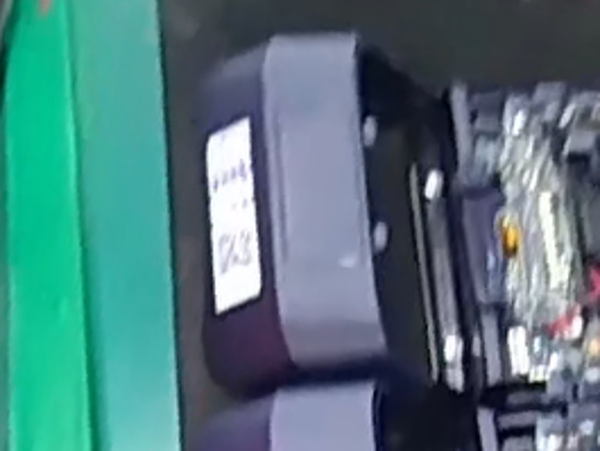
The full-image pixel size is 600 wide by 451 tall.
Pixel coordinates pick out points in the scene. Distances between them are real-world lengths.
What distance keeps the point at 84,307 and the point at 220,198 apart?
0.064 metres

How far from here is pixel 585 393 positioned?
0.948ft

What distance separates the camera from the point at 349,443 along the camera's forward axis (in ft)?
0.815

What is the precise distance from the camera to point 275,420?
9.93 inches

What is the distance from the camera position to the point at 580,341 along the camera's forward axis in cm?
29.1

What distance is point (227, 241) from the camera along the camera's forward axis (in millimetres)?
273

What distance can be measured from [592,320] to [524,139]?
5.1 centimetres

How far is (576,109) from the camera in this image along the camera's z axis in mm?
320

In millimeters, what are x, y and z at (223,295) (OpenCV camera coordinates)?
(-16, 15, 270)

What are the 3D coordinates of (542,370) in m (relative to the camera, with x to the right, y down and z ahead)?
(0.056, 0.033, 0.291)

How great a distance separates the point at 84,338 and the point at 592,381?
0.123 m

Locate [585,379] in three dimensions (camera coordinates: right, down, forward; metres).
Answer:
(0.066, 0.035, 0.290)

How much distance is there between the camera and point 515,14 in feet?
1.201

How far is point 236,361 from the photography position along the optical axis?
0.883 ft

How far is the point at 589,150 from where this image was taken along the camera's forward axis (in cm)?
31.0
